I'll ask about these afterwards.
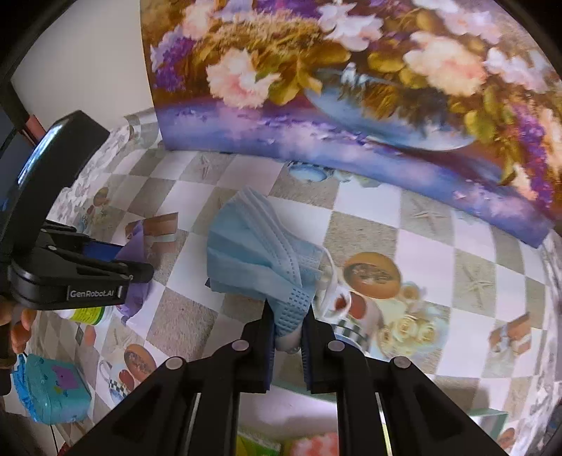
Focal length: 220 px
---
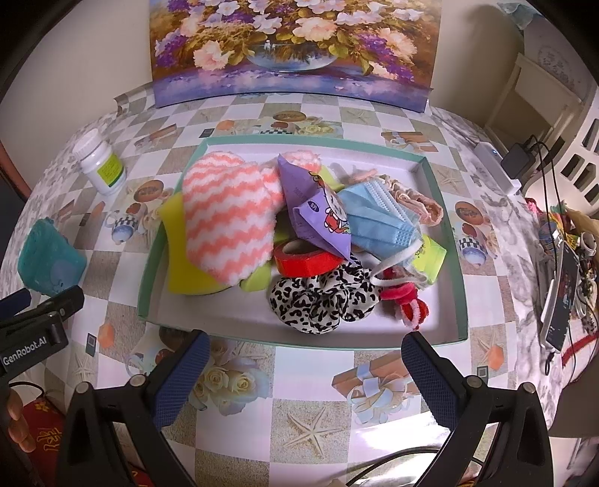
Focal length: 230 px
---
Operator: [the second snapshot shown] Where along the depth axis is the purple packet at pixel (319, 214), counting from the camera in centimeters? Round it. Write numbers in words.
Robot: fourteen centimetres
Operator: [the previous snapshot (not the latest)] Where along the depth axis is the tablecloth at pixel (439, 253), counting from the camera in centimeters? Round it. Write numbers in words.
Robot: seventeen centimetres
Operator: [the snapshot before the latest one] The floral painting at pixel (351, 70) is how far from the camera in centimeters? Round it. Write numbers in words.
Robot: thirteen centimetres
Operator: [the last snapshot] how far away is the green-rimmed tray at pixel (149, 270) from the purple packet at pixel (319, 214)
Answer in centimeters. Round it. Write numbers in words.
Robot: sixteen centimetres
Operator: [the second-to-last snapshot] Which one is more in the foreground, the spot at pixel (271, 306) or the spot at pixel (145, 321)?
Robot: the spot at pixel (271, 306)
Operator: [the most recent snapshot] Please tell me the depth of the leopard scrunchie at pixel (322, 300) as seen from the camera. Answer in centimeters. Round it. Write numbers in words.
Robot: eighteen centimetres
